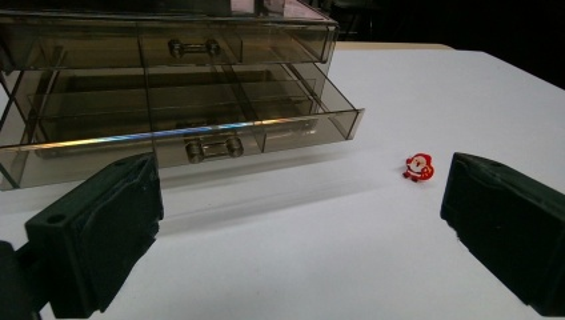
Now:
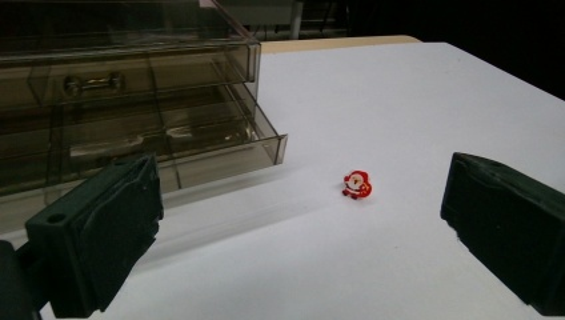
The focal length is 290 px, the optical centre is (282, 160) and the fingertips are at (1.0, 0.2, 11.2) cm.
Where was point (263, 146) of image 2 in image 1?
[335, 120]
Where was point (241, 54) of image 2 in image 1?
[319, 34]
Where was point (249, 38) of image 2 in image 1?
[327, 20]
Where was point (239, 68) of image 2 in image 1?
[314, 48]
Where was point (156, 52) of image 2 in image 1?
[242, 23]
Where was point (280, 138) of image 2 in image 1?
[358, 111]
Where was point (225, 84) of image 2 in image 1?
[294, 64]
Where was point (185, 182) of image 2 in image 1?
[268, 146]
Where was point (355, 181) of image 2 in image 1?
[418, 163]
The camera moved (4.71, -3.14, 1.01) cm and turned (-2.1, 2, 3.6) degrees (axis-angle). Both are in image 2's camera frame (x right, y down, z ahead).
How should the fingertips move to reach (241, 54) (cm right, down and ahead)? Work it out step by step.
Same point in image 1: (319, 34)
Lens distortion: small
Corrected for the turn = (319, 34) rotated by (2.1, -2, -3.6) degrees = (301, 20)
Shift in x = 301 - 241 = 60 px
Pixels from centre = 301 - 282 = 19 px
Depth = (focal length * move right - pixels from centre * move ahead) / shift = (290 * 4.71 - 19 * 1.01) / 60 = (1365.9 - 19.19) / 60 = 1346.71 / 60 = 22.4 cm
Right of the camera = (x - centre x) * depth / focal length = (241 - 282) * 22.4 / 290 = -3.2 cm
Down from the camera = (y - centre y) * depth / focal length = (54 - 160) * 22.4 / 290 = -8.2 cm
Offset = (right, down, depth) - fingertips = (-3.2, -8.2, 22.4) - (1.0, 0.2, 11.2) = (-4.2, -8.4, 11.2) cm
Would the fingertips close on that exact spot? no
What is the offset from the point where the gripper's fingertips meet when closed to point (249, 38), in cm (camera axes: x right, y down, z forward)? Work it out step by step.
Same point in image 1: (327, 20)
Lens distortion: small
Corrected for the turn = (327, 20) rotated by (2.1, -2, -3.6) degrees = (308, 5)
Shift in x = 308 - 249 = 59 px
Pixels from centre = 308 - 282 = 26 px
Depth = (focal length * move right - pixels from centre * move ahead) / shift = (290 * 4.71 - 26 * 1.01) / 59 = (1365.9 - 26.26) / 59 = 1339.64 / 59 = 22.7 cm
Right of the camera = (x - centre x) * depth / focal length = (249 - 282) * 22.7 / 290 = -2.6 cm
Down from the camera = (y - centre y) * depth / focal length = (38 - 160) * 22.7 / 290 = -9.5 cm
Offset = (right, down, depth) - fingertips = (-2.6, -9.5, 22.7) - (1.0, 0.2, 11.2) = (-3.6, -9.7, 11.5) cm
Would the fingertips close on that exact spot? no
